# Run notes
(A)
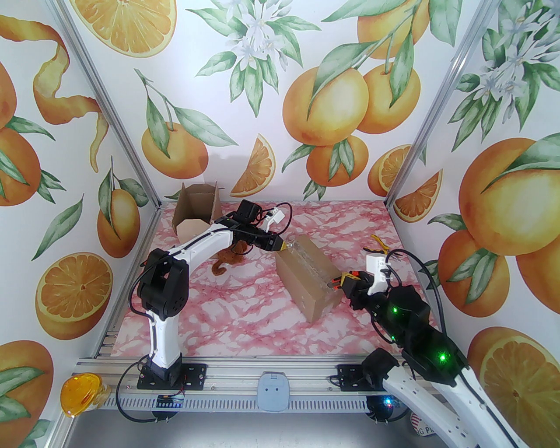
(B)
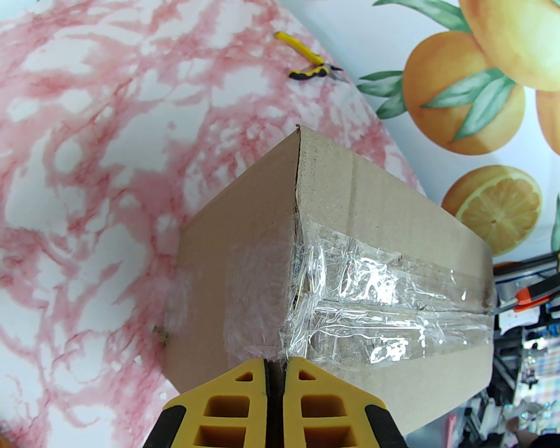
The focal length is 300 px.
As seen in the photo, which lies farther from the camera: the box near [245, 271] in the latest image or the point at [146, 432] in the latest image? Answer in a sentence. Of the box near [245, 271] in the latest image and the point at [146, 432] in the latest image, the one sitting further away is the point at [146, 432] in the latest image.
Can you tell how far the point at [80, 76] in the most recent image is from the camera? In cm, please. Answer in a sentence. The image puts the point at [80, 76] in the most recent image at a depth of 20.1 cm.
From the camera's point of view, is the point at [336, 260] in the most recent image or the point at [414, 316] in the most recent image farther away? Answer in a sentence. As for the point at [414, 316] in the most recent image and the point at [336, 260] in the most recent image, the farther away is the point at [414, 316] in the most recent image.
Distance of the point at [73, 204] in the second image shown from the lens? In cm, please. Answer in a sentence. From the look of it, the point at [73, 204] in the second image shown is 18.6 cm from the camera.
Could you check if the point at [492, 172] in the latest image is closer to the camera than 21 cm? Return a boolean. False
